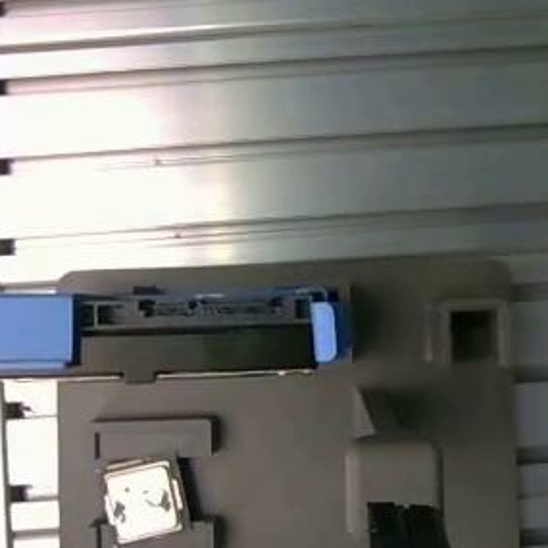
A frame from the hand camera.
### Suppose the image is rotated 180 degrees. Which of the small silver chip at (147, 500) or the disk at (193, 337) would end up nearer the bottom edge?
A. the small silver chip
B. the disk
B.

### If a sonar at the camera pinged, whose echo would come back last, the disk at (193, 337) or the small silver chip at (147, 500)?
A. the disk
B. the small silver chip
B.

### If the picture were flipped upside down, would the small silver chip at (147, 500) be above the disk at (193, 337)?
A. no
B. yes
B.

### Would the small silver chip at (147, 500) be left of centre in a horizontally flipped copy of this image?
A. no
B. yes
A.

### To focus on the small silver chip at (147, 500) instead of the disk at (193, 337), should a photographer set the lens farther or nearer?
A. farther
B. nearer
A.

